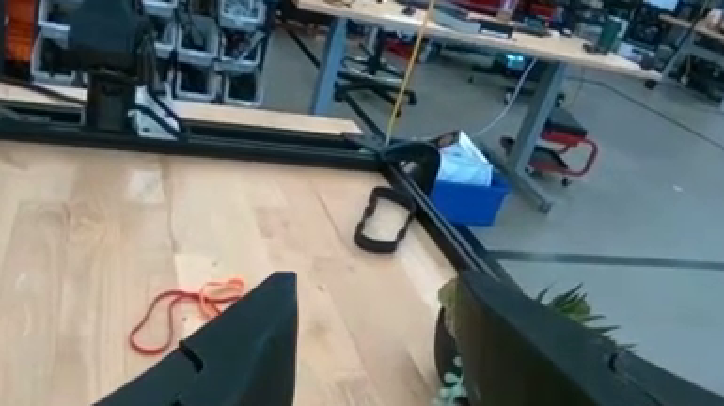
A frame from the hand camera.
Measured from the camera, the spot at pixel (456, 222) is 2.6 m away.
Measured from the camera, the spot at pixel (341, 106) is 3.3 m away.
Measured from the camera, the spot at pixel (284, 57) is 3.7 m away.
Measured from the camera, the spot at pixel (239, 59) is 2.3 m away.
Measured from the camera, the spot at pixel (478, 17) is 2.8 m away.
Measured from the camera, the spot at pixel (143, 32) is 0.7 m away.
